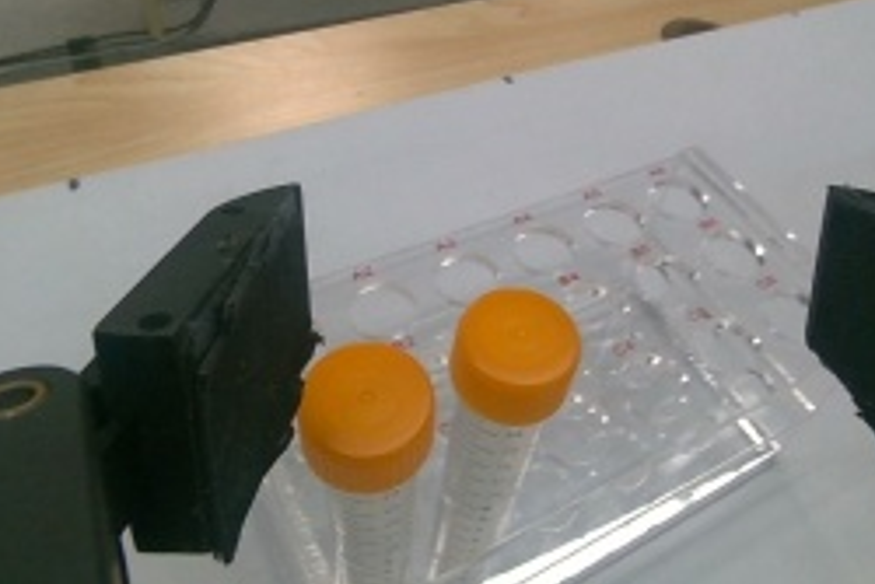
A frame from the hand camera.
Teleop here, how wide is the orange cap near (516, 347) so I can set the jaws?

~0.8 inches.

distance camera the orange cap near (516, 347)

~4.8 inches.

